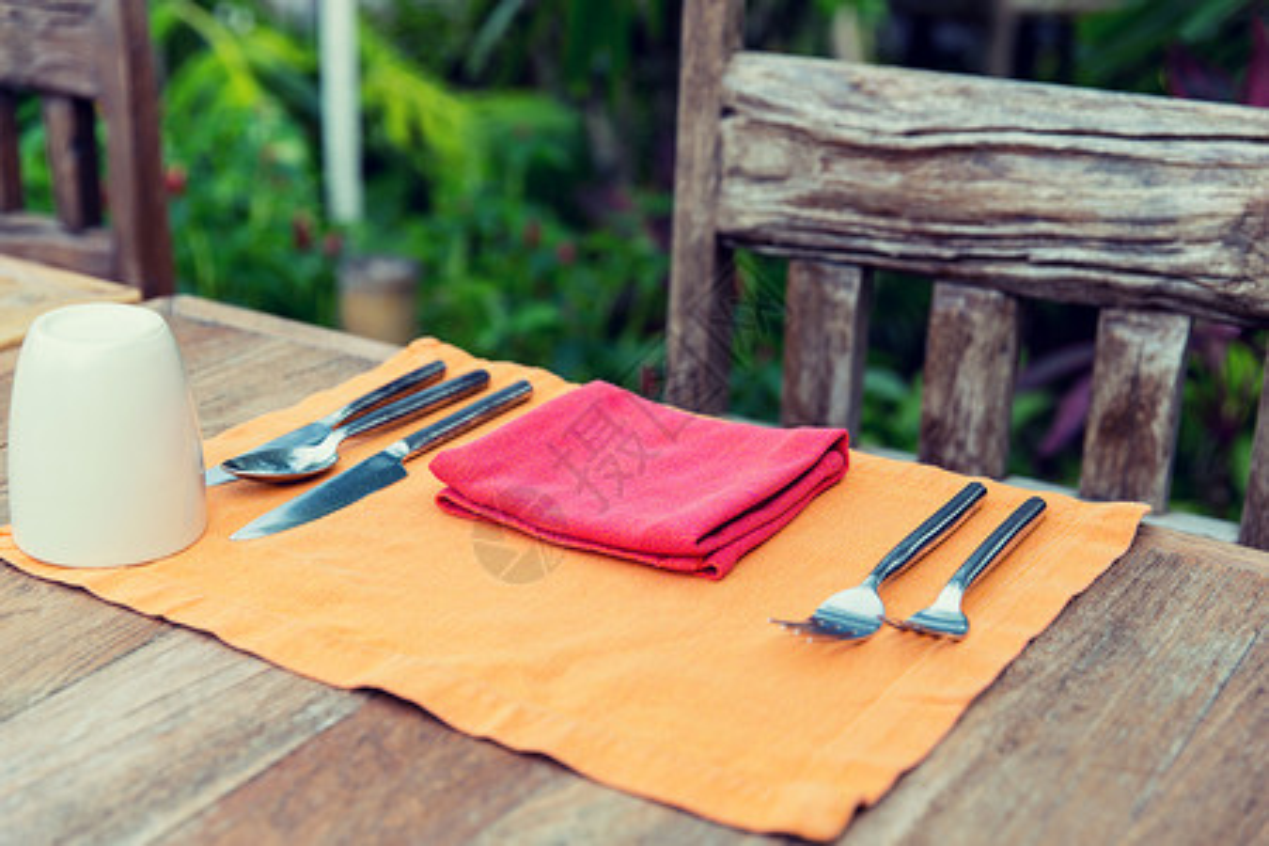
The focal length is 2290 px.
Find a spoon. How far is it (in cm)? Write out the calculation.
Position in the image: (331, 444)
Edges: (241, 477), (486, 376)
Apparent span = sqrt((486 - 241)^2 + (477 - 376)^2) = 265 px
Physical span: about 13.5 cm
Distance from the camera = focal length * physical span / apparent span = 2290 * 13.5 / 265 = 116.7 cm
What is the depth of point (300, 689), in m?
0.996
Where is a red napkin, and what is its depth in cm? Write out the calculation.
Position in the image: (641, 477)
Edges: (432, 472), (833, 483)
Apparent span = sqrt((833 - 432)^2 + (483 - 472)^2) = 401 px
Physical span: about 19.8 cm
Distance from the camera = focal length * physical span / apparent span = 2290 * 19.8 / 401 = 113.1 cm
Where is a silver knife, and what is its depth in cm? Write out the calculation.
Position in the image: (379, 466)
Edges: (232, 540), (531, 387)
Apparent span = sqrt((531 - 232)^2 + (540 - 387)^2) = 336 px
Physical span: about 16.8 cm
Distance from the camera = focal length * physical span / apparent span = 2290 * 16.8 / 336 = 114.5 cm
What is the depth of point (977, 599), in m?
1.060
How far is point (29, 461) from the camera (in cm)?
104.9
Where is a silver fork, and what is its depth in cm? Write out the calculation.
Position in the image: (864, 596)
Edges: (813, 638), (982, 486)
Apparent span = sqrt((982 - 813)^2 + (638 - 486)^2) = 227 px
Physical span: about 10.2 cm
Distance from the camera = focal length * physical span / apparent span = 2290 * 10.2 / 227 = 102.9 cm
